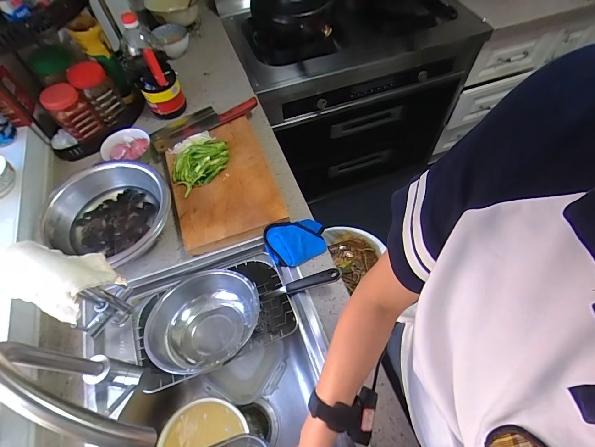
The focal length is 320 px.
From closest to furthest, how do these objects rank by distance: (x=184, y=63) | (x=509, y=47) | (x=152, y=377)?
(x=152, y=377), (x=184, y=63), (x=509, y=47)

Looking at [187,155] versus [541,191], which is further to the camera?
[187,155]

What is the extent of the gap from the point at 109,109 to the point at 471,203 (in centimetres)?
96.7

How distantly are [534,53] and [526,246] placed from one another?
5.131 feet

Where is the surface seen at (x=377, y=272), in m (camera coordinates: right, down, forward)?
(0.102, 0.063, 0.410)

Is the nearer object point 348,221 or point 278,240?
point 278,240

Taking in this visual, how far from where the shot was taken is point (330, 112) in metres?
1.22

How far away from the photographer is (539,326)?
0.24 meters

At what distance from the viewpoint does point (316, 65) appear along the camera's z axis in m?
1.07

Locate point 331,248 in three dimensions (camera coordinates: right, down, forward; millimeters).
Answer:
(85, 63, 813)

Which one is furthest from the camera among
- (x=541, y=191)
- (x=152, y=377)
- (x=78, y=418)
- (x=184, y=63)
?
(x=184, y=63)

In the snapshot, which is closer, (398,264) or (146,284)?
(398,264)

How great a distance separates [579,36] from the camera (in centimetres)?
135.7

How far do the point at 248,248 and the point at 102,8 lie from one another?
28.21 inches

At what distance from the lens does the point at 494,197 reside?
23.9cm

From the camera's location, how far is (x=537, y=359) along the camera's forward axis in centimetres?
23.7

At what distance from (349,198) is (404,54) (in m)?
0.78

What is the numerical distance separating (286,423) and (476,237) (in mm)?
687

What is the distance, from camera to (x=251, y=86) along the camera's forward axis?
1027mm

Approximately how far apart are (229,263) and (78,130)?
1.802 ft

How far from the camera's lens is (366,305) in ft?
1.34

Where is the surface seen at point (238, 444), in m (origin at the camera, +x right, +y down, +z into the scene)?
(-0.104, 0.386, 0.561)

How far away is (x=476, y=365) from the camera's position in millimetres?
289
